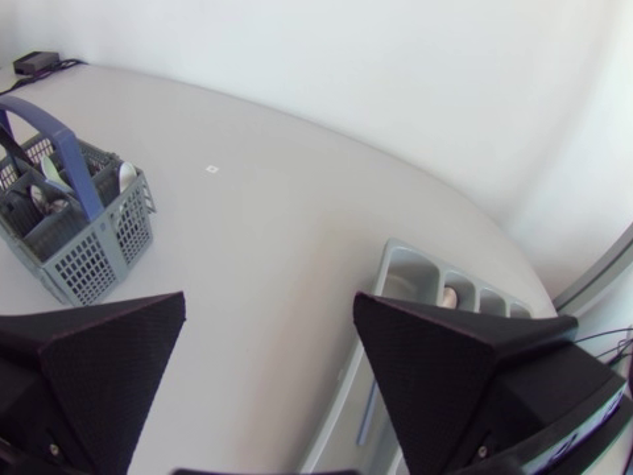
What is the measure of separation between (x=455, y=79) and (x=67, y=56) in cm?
125.9

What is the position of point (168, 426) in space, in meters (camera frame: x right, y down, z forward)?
(-0.139, 0.193, 0.229)

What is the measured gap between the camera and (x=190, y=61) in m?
0.622

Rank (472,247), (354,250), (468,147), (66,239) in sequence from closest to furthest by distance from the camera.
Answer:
(66,239), (354,250), (472,247), (468,147)

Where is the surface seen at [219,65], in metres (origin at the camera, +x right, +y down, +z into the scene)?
(-0.224, -0.420, 0.615)

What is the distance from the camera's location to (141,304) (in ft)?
0.229

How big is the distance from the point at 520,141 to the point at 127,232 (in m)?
0.727

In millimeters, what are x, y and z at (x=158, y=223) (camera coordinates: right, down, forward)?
(-218, -18, 376)

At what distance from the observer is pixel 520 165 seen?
1.825ft

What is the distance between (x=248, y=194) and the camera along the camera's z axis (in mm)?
455

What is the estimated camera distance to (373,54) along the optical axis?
0.514 metres

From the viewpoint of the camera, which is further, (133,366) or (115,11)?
(115,11)

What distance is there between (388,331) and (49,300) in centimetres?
38.9

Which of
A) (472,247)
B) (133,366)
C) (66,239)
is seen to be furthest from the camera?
(472,247)

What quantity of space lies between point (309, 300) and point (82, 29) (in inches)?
43.13

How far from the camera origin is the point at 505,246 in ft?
1.847

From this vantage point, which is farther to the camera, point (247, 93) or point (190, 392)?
point (247, 93)

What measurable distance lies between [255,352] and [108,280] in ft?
0.606

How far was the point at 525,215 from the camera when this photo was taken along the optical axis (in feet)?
2.067

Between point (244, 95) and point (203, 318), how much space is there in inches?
22.16

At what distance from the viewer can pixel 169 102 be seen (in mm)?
584

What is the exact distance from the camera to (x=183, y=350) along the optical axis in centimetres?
28.5

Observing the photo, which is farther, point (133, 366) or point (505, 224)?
point (505, 224)
